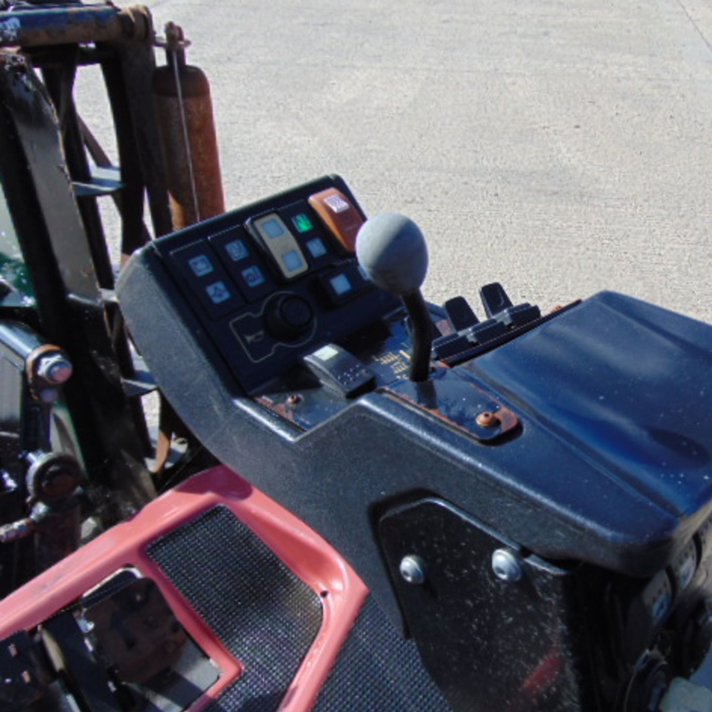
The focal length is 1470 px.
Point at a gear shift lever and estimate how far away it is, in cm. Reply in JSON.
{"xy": [400, 275], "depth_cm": 86.5}
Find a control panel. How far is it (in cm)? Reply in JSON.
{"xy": [277, 279], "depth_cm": 108.6}
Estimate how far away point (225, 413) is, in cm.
102.0
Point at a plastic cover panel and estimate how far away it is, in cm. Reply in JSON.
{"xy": [646, 394], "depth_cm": 91.2}
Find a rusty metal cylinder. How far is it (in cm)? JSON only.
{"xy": [187, 136], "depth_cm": 127.3}
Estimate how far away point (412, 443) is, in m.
0.875
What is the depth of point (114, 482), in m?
1.402
